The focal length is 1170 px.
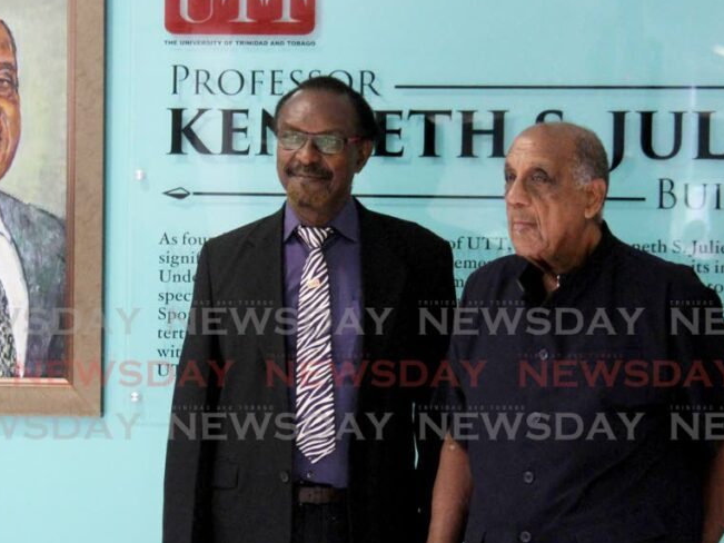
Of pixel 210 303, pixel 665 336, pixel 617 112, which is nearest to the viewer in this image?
pixel 665 336

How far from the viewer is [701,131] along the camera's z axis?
2.96 m

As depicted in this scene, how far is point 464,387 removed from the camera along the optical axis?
85.3 inches

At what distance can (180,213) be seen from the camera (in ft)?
9.92

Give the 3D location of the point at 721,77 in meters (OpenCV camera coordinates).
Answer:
(0.89, -0.48, 2.94)

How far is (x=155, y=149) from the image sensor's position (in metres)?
3.02

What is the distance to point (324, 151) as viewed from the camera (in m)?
2.33

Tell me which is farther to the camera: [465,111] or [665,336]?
[465,111]

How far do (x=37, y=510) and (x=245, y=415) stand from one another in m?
1.06

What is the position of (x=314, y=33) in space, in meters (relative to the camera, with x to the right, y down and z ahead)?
(-0.12, -0.61, 3.01)

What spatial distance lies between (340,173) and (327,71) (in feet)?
2.41

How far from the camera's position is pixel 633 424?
2.01m

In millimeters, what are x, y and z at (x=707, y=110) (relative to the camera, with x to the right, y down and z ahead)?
(861, -400, 2954)

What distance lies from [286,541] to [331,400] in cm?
29

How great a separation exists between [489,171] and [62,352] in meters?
1.20

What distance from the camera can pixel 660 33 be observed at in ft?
9.68

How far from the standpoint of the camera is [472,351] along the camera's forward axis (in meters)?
2.16

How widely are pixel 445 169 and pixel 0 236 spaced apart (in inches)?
46.2

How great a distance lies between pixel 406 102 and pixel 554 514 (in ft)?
4.35

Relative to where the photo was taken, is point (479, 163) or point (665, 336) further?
point (479, 163)

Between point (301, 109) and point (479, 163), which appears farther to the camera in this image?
point (479, 163)

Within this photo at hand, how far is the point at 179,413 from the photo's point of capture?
91.0 inches

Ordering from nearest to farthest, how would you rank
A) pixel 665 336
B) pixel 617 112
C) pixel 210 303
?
pixel 665 336 < pixel 210 303 < pixel 617 112
